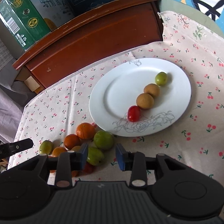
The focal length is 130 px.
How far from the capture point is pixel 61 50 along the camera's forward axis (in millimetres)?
323

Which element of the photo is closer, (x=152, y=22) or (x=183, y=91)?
(x=183, y=91)

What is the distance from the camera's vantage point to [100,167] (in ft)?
0.598

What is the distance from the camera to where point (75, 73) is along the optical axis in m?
0.389

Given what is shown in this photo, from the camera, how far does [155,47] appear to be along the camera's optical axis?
32.3 cm

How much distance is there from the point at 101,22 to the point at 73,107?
24.0cm

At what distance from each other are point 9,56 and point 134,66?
0.669 metres

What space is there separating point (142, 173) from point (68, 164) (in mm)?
46

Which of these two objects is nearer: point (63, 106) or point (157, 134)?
point (157, 134)

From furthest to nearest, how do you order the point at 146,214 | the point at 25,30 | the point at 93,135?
1. the point at 25,30
2. the point at 93,135
3. the point at 146,214

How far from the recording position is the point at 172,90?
213mm

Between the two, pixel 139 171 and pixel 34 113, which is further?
pixel 34 113

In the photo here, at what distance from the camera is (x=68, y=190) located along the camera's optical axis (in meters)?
0.048

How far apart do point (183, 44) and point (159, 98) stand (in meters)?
0.184

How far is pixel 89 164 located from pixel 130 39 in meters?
0.342

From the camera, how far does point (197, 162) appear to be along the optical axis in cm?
13.1

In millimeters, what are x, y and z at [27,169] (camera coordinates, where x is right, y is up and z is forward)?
(-54, -37, 63)

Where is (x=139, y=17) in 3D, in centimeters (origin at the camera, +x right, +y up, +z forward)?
(8.1, 26.3, 28.1)

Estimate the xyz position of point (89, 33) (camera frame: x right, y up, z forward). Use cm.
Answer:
(-5.7, 21.6, 30.2)

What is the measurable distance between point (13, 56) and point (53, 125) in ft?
2.022

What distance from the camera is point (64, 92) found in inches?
14.43

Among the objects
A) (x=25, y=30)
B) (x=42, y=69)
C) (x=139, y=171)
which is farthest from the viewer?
(x=42, y=69)

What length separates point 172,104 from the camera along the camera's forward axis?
193mm
